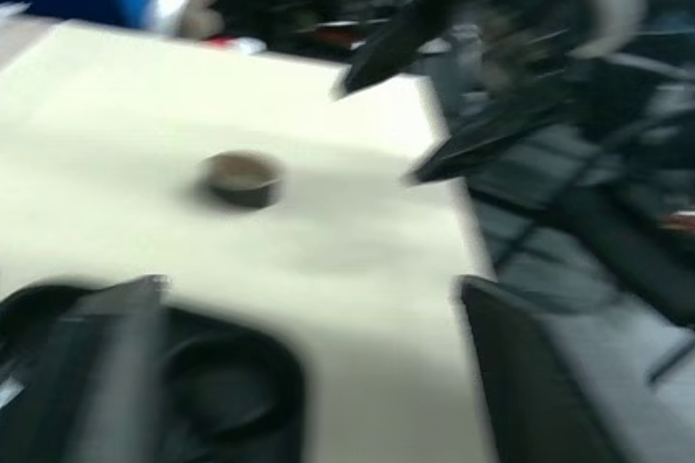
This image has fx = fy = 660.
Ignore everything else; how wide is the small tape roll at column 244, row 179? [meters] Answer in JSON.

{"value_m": 0.049}

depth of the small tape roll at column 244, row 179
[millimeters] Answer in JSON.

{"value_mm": 430}

